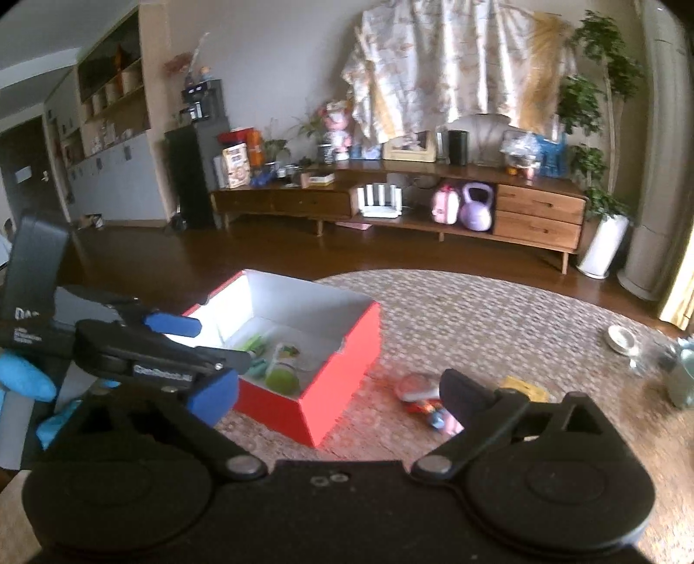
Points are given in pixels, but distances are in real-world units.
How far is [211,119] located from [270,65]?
61.0cm

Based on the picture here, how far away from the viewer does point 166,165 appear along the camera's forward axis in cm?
242.8

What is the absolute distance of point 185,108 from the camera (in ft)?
7.063

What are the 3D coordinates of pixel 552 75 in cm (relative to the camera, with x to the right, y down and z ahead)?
(112.2, -116.5, 113.2)

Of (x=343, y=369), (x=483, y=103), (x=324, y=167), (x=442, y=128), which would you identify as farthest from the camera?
(x=324, y=167)

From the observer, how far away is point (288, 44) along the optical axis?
169.6 centimetres

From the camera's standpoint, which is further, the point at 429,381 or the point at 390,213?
the point at 390,213

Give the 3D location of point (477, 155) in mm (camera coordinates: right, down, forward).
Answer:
(816, -839, 1681)

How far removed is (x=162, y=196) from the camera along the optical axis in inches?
99.24

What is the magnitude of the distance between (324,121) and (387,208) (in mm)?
708

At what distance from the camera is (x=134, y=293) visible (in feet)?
5.930

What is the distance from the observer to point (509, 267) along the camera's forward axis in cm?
161.8

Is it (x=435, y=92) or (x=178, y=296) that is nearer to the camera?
(x=435, y=92)

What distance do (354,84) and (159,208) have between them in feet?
6.866

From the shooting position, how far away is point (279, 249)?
2044mm

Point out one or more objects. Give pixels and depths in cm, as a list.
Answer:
- green-capped bottle [284,369]: 45.0 cm

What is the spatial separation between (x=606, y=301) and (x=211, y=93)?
3004 mm

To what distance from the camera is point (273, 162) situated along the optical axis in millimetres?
2208
